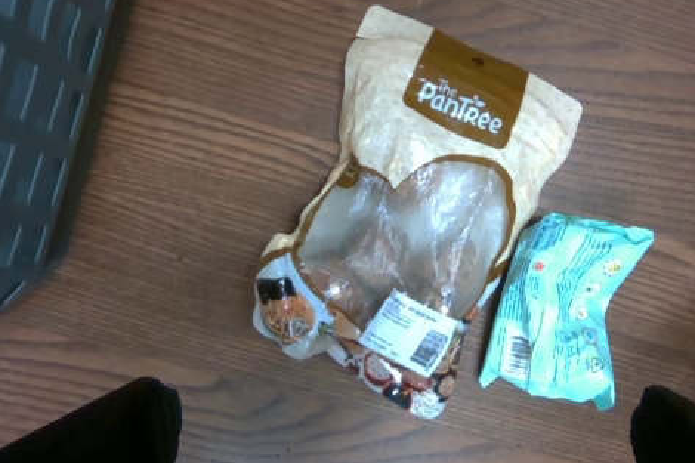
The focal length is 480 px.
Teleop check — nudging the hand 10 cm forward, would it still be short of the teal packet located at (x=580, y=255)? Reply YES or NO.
YES

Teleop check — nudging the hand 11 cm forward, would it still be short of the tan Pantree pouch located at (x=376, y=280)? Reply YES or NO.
YES

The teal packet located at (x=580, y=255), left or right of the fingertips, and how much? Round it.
4 in to the right

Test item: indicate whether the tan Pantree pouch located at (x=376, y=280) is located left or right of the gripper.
left

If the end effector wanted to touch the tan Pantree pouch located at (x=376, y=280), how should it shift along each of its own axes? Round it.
1 in to the left; 3 in down; 7 in forward

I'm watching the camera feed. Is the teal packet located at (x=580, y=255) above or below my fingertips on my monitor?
above

